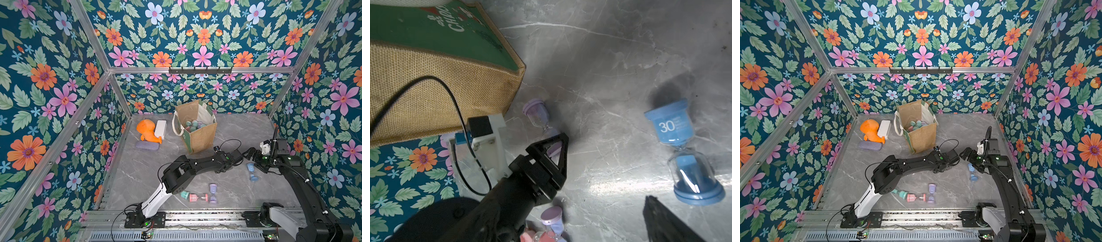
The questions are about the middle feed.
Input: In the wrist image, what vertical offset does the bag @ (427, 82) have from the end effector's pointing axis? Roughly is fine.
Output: 3 centimeters up in the wrist view.
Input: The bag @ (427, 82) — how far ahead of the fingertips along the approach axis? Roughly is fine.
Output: 16 centimeters forward.
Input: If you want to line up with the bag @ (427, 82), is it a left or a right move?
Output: Left, as far as I can tell.
